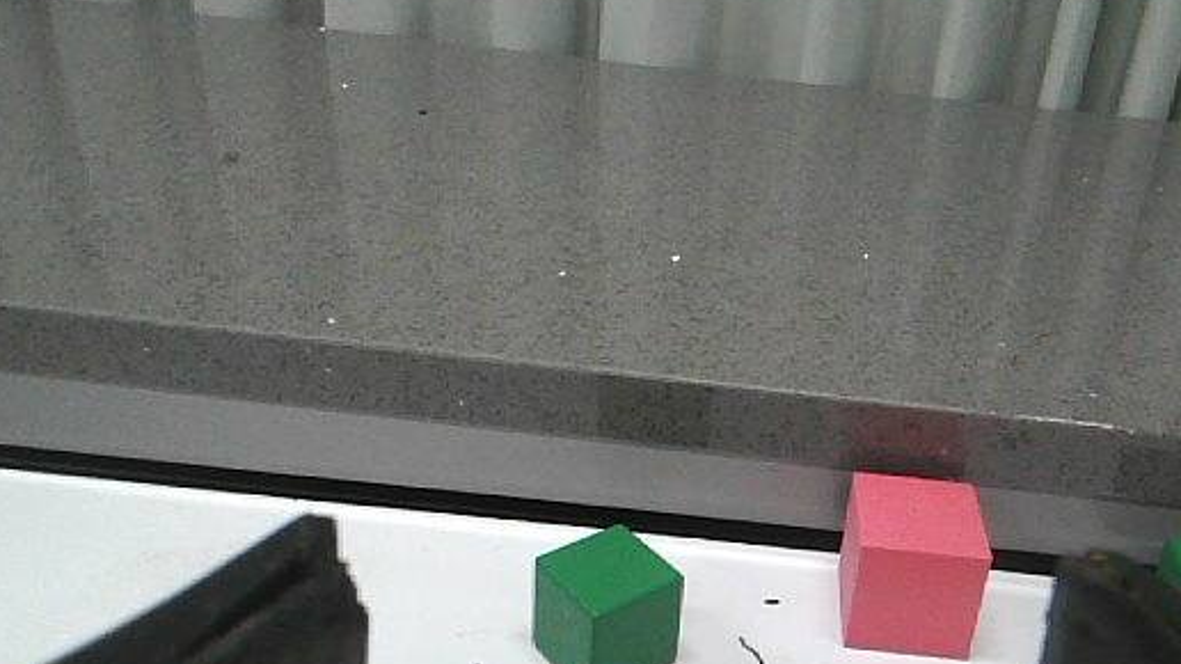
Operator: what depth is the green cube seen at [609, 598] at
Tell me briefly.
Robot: About 48 cm.
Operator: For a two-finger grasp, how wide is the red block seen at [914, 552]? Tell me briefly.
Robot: Best guess: 7 cm.
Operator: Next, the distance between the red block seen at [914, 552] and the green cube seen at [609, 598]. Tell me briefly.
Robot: Straight line: 14 cm.
